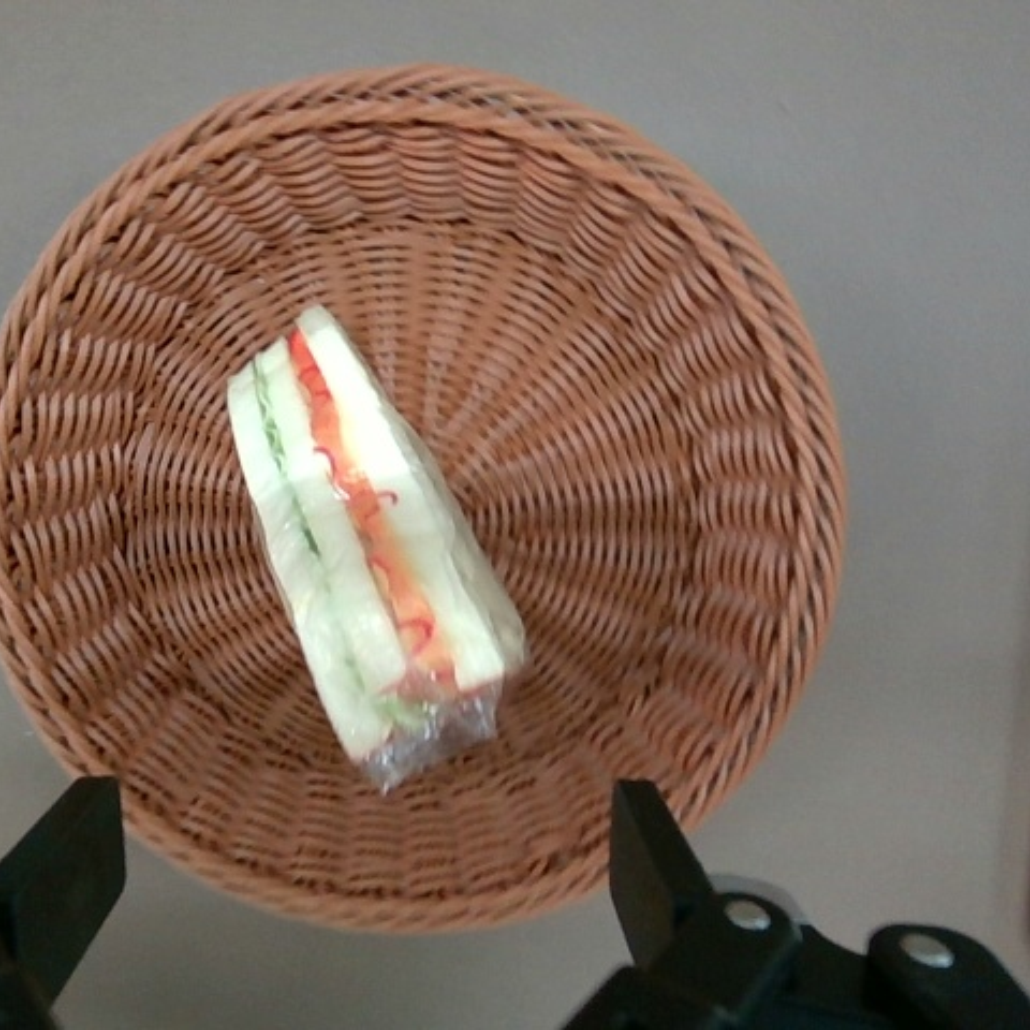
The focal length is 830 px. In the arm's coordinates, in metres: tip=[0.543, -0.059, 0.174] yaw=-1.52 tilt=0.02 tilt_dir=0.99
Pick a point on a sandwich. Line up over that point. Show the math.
Sandwich: at (363, 556)
Where the gripper would land: (390, 703)
Offset right in the picture ~ -0.008 m
Offset up in the picture ~ 0.033 m
Picture right, in the arm's axes = (cos(yaw), sin(yaw)) = (cos(-1.52), sin(-1.52)) = (0.051, -0.999)
Picture up, in the arm's axes = (-sin(yaw), cos(yaw)) = (0.999, 0.051)
Move = offset right * picture right + offset up * picture up = -0.008 * (0.051, -0.999) + 0.033 * (0.999, 0.051) = (0.033, 0.010) m
New position = tip + move = (0.543, -0.059) + (0.033, 0.010) = (0.576, -0.049) m
Length of the move = sqrt(0.033**2 + 0.010**2) = 0.034 m
Already lined up (within 0.02 m)? 0.034 >= 0.02, so no
